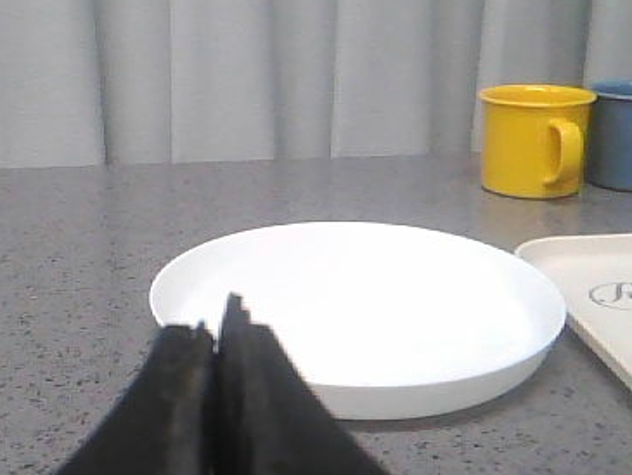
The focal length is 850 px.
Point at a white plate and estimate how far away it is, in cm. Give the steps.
Pixel: (404, 323)
Opposite edges: (156, 320), (563, 320)
Size in the image = 563 - 156 = 407 px
Actual size: about 17.5 cm
Distance = focal length * actual size / size in the image = 850 * 17.5 / 407 = 36.5 cm
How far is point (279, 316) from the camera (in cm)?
40.7
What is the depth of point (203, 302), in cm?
41.7
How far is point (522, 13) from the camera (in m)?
0.686
